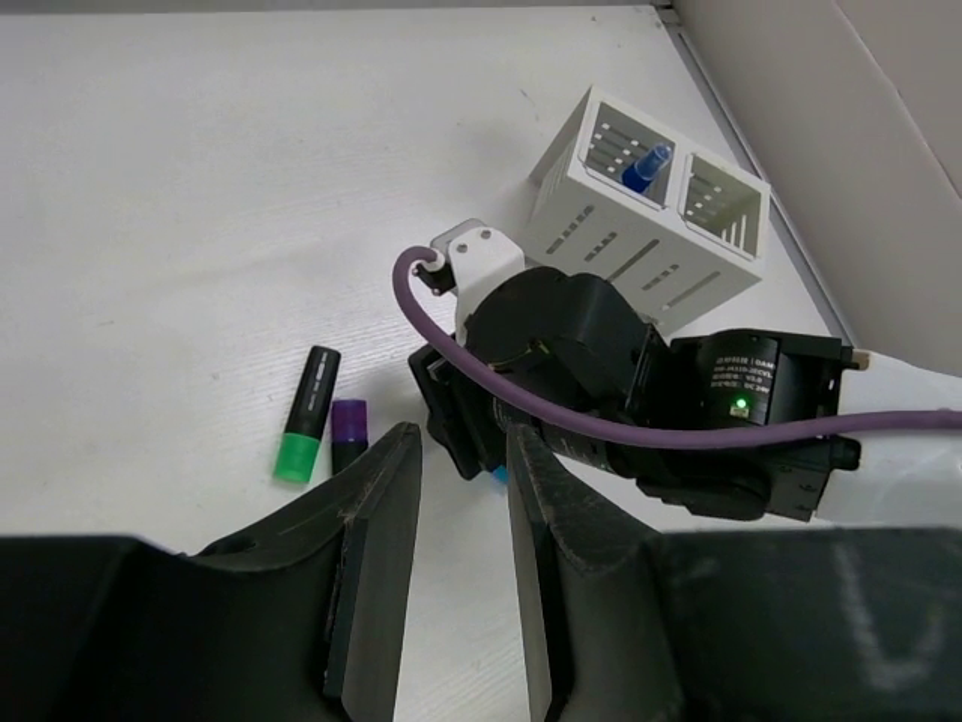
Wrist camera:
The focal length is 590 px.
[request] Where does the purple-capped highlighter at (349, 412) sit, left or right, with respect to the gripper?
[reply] Left
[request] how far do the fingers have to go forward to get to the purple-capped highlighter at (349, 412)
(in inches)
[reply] Approx. 6.7 inches
